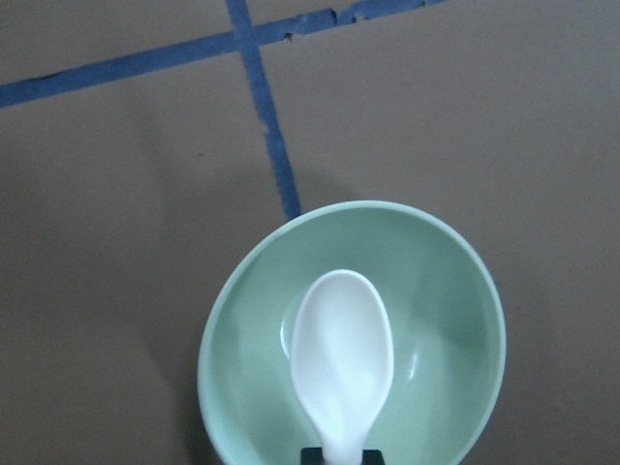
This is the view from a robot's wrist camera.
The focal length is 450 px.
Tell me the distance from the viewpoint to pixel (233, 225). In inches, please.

Maybe 9.1 in.

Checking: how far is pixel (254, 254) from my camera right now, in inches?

Looks like 7.2 in.

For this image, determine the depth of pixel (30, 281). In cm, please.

Looks like 21.3 cm.

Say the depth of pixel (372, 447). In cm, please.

Depth: 22.9 cm.

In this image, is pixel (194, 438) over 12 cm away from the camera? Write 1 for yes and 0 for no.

1

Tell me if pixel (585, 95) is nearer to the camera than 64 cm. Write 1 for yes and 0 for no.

1

